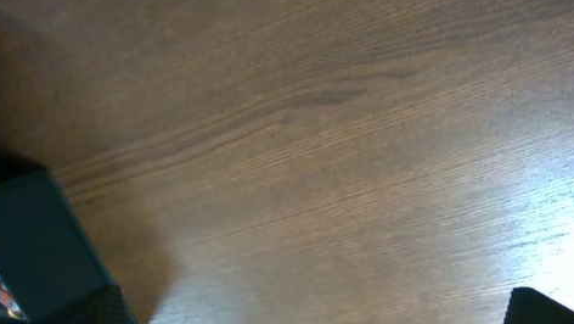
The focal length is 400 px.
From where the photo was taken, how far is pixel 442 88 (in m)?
0.271

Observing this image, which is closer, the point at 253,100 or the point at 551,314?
the point at 551,314

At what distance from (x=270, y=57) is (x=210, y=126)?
0.073 m

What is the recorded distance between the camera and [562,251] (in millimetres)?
284

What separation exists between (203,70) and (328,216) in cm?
15.0

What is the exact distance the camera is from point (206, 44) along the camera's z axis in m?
0.300

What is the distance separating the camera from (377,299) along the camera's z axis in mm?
331

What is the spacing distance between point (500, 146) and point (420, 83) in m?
0.074

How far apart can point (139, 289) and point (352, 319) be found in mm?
201

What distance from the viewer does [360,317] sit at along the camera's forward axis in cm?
33.9

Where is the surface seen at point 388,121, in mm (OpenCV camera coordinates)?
(75, -30, 286)

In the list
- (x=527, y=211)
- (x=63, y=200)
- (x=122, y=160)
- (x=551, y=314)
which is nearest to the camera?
(x=551, y=314)

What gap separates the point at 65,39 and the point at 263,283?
0.846 feet

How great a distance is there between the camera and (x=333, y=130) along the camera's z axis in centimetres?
29.7

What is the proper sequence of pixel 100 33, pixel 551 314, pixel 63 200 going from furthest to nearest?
pixel 63 200, pixel 100 33, pixel 551 314

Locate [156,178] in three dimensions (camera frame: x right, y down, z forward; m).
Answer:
(-0.110, 0.014, 0.343)

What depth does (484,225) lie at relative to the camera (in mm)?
292

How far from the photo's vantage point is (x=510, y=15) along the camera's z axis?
24.9cm

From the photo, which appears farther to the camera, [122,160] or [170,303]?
[170,303]

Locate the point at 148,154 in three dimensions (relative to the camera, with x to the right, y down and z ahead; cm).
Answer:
(-11.4, -0.7, 33.8)

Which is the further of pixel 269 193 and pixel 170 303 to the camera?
pixel 170 303

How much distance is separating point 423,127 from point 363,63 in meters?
0.064

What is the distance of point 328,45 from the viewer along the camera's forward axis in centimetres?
28.1
